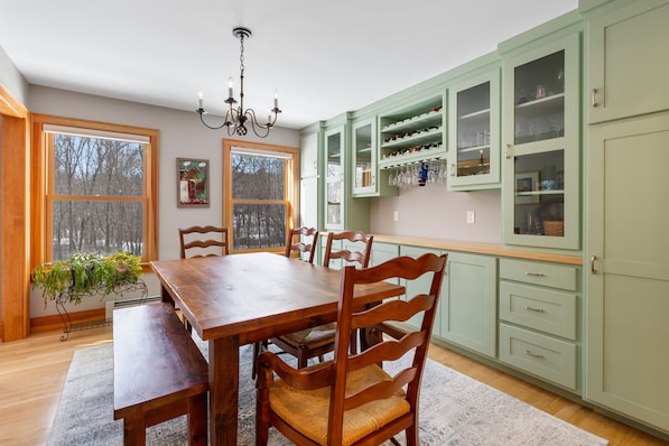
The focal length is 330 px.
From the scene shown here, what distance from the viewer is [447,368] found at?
2.56 metres

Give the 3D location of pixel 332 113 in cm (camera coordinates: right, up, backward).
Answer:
(-3, 142, -427)

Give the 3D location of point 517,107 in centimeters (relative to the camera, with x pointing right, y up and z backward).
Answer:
(134, 85, -240)

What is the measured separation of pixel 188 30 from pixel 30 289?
2995mm

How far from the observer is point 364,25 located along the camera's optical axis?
2.23 meters

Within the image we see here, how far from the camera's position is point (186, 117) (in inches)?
162

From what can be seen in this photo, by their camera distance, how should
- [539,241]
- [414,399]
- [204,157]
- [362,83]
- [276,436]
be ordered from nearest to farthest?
[414,399] < [276,436] < [539,241] < [362,83] < [204,157]

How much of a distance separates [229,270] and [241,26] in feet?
5.43

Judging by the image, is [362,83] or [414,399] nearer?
[414,399]

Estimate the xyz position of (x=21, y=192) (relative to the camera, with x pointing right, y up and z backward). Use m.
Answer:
(-2.91, 0.29, -3.10)

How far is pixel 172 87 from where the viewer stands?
132 inches

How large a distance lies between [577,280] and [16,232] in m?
4.59

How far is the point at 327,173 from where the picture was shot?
4.51 m

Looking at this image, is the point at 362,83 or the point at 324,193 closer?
the point at 362,83

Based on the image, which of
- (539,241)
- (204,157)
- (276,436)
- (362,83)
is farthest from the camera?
(204,157)

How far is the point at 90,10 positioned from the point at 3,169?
6.53 feet

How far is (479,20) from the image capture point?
2.17 meters

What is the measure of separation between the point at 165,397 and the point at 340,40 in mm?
2426

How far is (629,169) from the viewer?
70.2 inches

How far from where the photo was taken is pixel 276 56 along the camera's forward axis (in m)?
2.67

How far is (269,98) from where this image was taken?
3.64 meters

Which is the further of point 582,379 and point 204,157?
point 204,157

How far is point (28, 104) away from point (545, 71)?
180 inches
